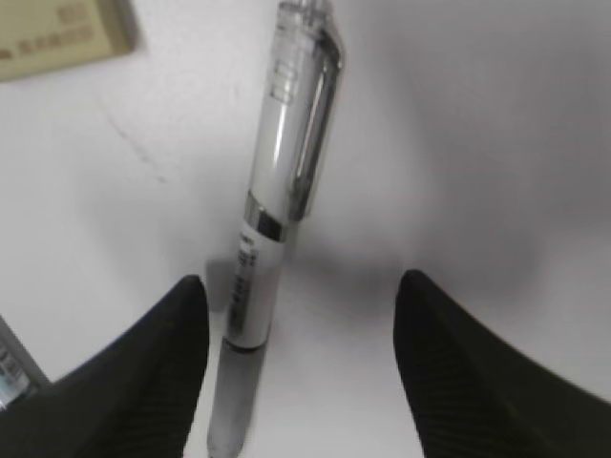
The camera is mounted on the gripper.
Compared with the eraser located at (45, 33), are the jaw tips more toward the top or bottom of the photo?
bottom

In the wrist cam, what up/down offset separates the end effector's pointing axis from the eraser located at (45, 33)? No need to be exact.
66 millimeters up

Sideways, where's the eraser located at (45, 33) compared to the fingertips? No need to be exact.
52 millimeters left

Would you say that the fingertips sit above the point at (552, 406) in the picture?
yes

